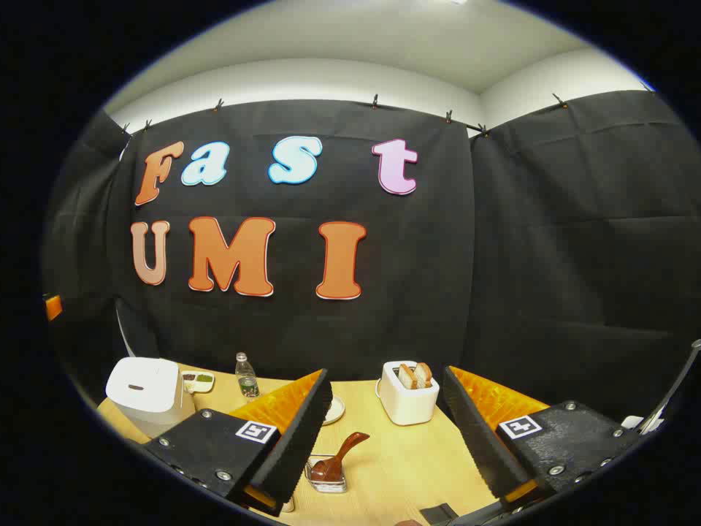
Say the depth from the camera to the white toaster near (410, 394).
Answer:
0.478 m
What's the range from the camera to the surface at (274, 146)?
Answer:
0.774 m
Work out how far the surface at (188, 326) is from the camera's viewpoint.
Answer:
0.776 m
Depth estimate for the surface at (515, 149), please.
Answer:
0.657 m
